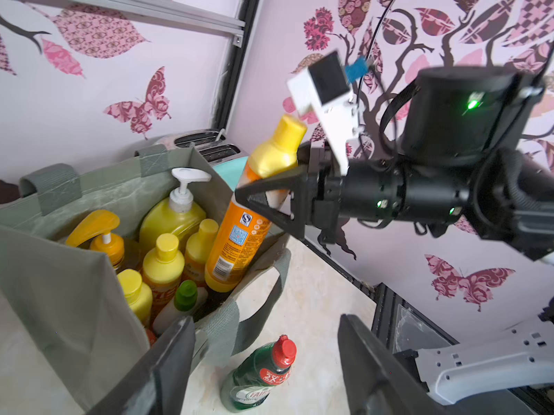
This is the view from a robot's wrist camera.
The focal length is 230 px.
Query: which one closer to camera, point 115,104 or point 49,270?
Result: point 49,270
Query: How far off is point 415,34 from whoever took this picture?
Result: 51.0 centimeters
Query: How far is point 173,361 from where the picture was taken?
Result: 7.6 centimeters
